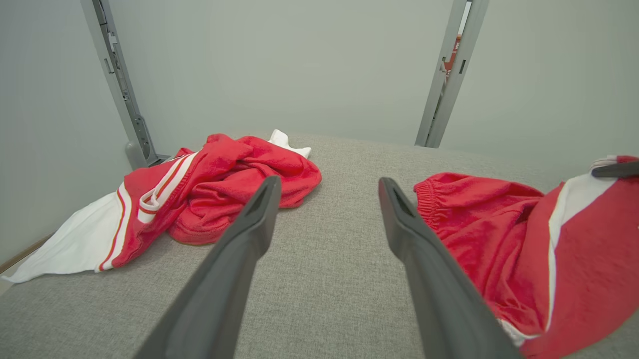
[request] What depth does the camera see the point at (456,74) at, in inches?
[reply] Around 25.6 in
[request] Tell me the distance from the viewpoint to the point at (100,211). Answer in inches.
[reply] Around 11.4 in
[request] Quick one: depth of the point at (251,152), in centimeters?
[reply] Around 33.0 cm
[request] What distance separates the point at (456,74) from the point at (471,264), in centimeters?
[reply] Around 60.9 cm
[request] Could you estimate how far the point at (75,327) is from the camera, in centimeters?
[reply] Around 17.6 cm
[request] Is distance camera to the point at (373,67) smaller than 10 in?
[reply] No
